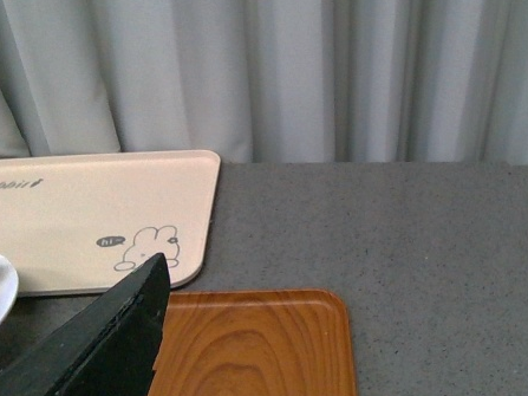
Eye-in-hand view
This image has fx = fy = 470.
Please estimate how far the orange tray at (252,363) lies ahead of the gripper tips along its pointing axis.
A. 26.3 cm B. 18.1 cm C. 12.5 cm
B

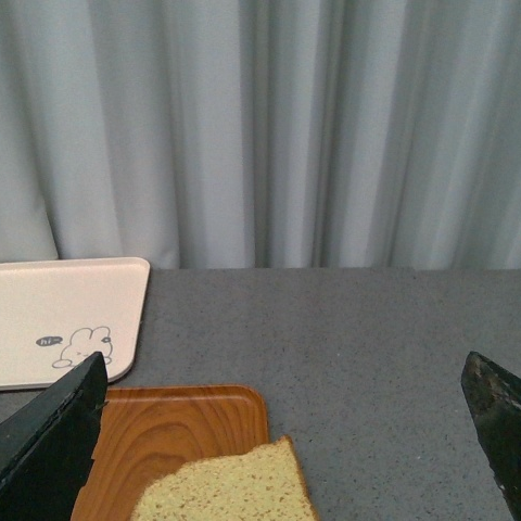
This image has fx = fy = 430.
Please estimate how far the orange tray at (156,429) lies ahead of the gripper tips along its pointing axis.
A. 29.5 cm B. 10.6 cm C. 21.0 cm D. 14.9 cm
C

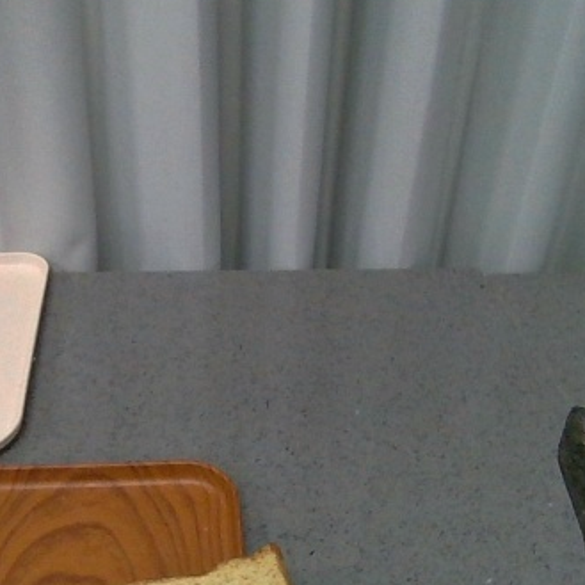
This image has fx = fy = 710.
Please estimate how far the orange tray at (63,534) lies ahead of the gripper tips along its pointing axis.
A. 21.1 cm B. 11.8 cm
A

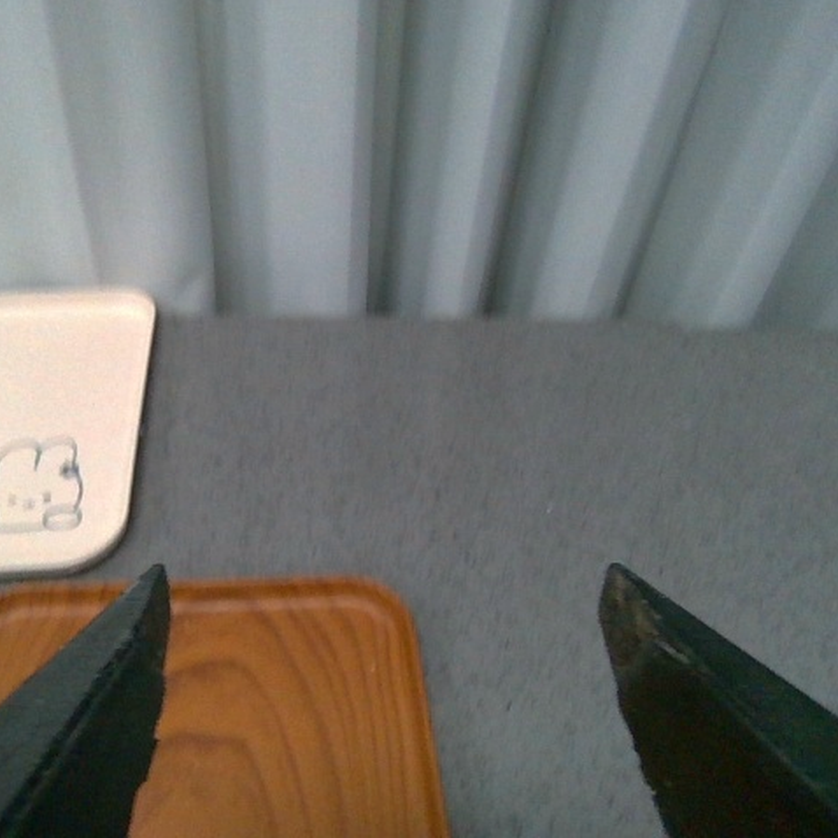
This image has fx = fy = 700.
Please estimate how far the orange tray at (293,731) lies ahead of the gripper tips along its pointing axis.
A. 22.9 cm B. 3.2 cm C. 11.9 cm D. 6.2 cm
C

